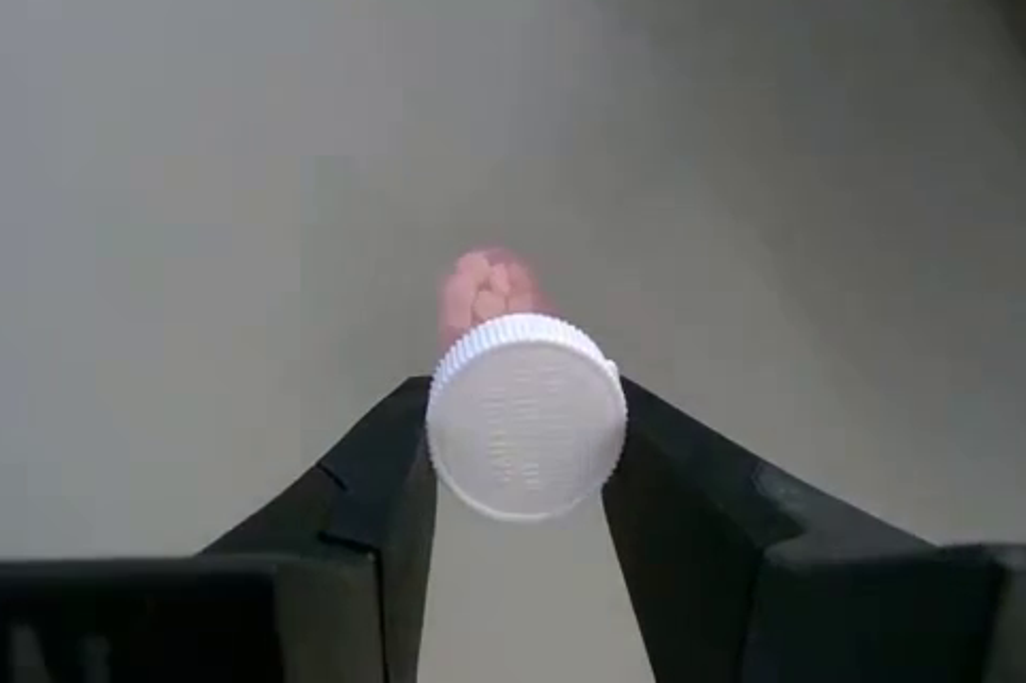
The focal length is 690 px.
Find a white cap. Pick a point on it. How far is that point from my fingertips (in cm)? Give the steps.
Where the fingertips would meet: pixel (526, 416), depth ≈ 10.9 cm
White cap: pixel (526, 420), depth ≈ 7.6 cm
Ahead = object depth - fingertip depth = 7.6 - 10.9 = -3.3 cm
Right of the fingertips ≈ -0.3 cm
Down from the fingertips ≈ -0.5 cm
Total distance = sqrt(ahead^2 + right^2 + down^2) = sqrt((-3.3)^2 + (-0.3)^2 + (-0.5)^2) = 3.4 cm
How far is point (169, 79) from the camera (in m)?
0.170
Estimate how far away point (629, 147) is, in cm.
15.1
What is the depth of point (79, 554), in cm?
18.6
